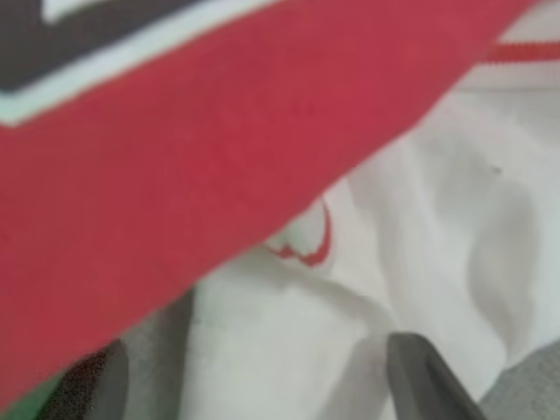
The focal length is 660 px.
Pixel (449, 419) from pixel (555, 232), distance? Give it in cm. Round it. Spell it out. Four centimetres
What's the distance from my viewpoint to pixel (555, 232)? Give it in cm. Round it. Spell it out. Ten centimetres
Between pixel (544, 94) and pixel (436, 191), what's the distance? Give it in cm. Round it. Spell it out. Two centimetres
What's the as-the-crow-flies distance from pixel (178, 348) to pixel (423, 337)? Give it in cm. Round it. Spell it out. Four centimetres
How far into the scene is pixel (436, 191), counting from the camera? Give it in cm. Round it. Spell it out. Ten centimetres
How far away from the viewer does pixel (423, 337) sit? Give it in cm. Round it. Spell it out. Nine centimetres
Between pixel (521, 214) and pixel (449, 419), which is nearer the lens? Pixel (449, 419)
